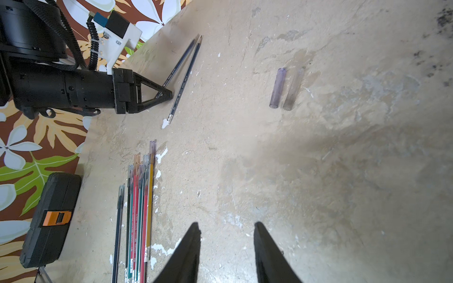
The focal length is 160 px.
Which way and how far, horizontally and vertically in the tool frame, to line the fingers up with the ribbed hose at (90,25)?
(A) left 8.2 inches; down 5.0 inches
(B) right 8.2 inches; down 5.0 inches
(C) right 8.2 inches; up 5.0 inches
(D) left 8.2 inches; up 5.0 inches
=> (D) left 8.2 inches; up 5.0 inches
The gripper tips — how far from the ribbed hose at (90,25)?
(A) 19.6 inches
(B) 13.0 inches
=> (B) 13.0 inches
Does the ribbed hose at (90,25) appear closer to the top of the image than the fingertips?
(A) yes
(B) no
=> (A) yes
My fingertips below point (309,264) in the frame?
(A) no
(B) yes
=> (A) no
